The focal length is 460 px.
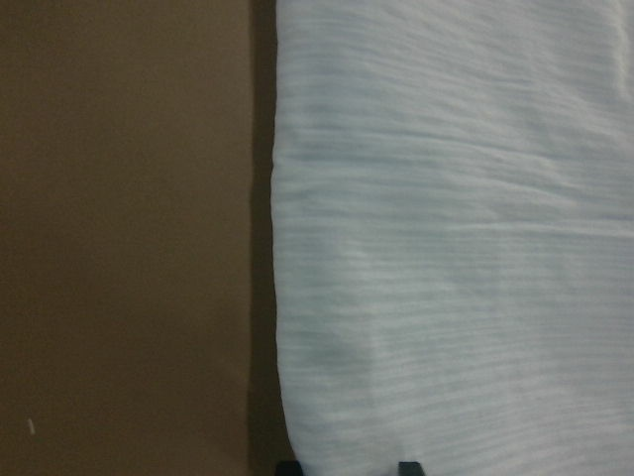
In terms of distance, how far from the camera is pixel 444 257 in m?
0.173

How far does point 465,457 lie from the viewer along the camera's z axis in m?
0.173

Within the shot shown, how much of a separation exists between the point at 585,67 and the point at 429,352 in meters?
0.137

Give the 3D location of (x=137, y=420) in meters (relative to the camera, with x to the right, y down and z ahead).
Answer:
(-0.058, 0.058, 0.147)

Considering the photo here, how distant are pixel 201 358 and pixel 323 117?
0.297 ft

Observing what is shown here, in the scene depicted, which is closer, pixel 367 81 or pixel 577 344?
pixel 367 81

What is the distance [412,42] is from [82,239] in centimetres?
13.3

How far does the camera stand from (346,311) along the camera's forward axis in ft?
0.509

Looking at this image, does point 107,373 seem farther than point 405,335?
No

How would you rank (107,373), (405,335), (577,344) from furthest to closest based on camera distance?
(577,344)
(405,335)
(107,373)

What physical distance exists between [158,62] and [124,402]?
0.356ft

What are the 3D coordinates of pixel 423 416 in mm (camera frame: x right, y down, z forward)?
(38, 63, 166)

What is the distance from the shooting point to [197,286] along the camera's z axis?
0.152 metres

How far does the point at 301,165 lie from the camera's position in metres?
0.156

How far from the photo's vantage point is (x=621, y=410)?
7.89 inches

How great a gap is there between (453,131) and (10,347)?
0.540 ft

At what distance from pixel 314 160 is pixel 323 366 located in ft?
0.227

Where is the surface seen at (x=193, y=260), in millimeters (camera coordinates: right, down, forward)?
(-41, 6, 151)

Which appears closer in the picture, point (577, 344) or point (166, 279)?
point (166, 279)

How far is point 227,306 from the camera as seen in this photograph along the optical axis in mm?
155

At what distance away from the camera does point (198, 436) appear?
0.152 metres

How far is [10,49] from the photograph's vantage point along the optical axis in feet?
0.444

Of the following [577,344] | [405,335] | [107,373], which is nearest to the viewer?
[107,373]
